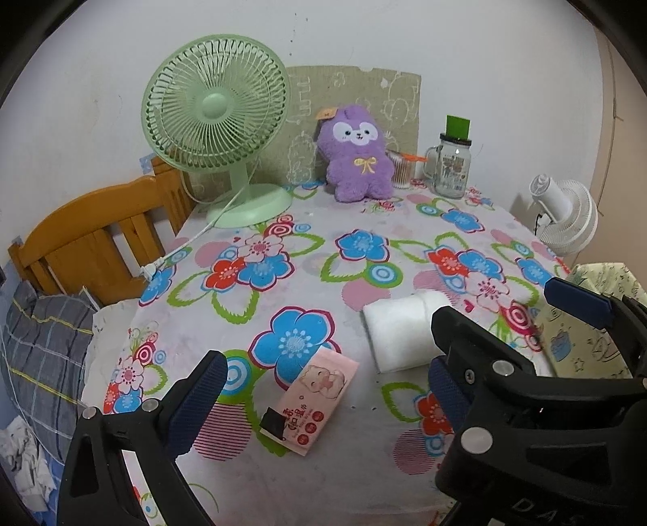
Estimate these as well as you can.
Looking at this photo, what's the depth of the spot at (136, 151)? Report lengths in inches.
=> 15.5 inches.
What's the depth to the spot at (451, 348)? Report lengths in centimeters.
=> About 7.9 centimeters from the camera.
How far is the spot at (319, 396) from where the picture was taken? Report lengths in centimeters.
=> Its depth is about 17.8 centimeters.
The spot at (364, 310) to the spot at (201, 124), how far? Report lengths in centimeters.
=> It's about 30.4 centimeters.
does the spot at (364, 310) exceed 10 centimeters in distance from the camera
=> yes
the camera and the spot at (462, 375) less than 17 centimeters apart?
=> yes
